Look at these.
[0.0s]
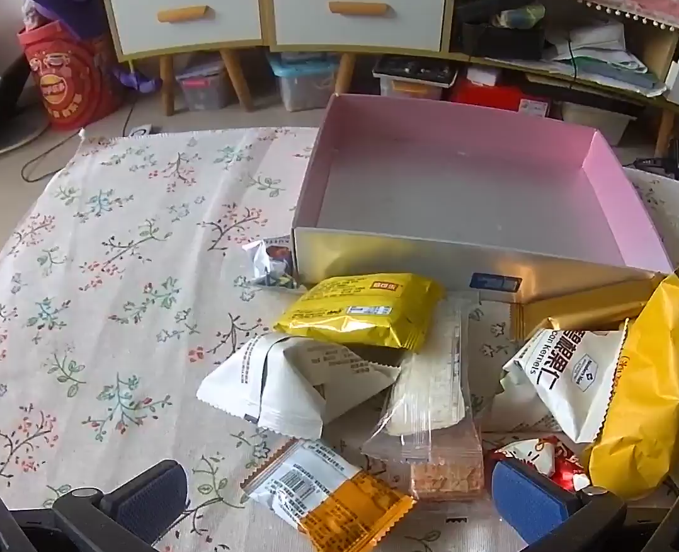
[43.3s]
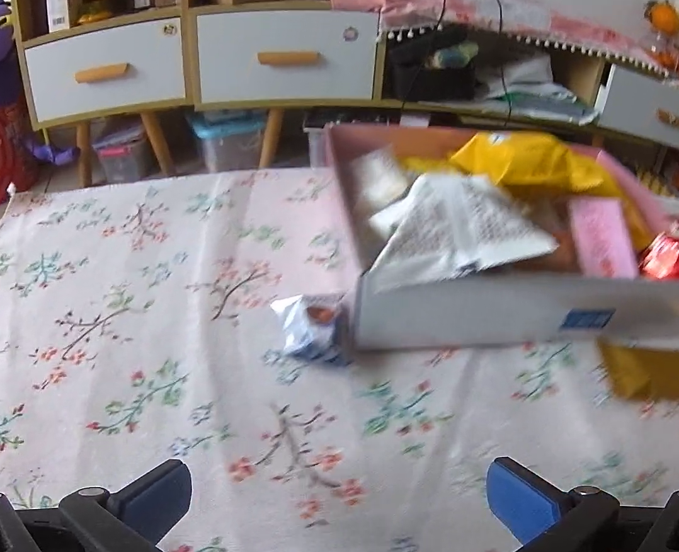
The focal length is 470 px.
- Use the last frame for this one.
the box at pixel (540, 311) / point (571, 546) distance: 16.8 centimeters
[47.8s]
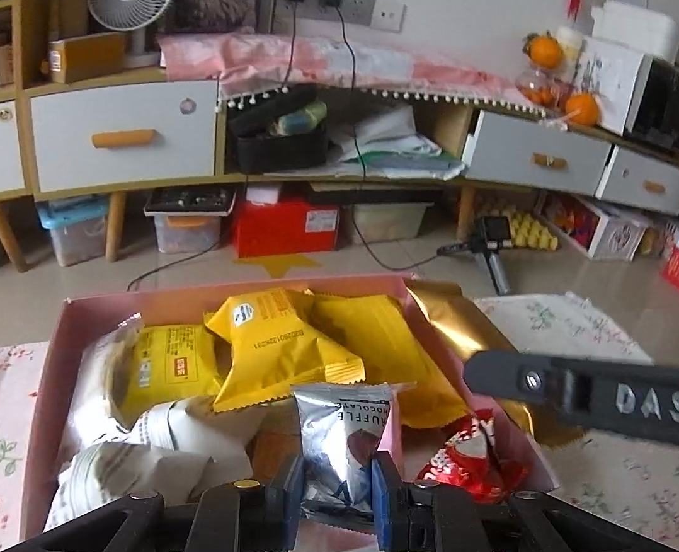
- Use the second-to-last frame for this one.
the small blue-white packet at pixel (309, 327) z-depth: 21.7 centimeters
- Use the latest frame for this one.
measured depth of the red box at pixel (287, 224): 103.2 centimeters
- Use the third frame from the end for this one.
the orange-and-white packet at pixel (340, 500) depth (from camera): 19.9 centimeters
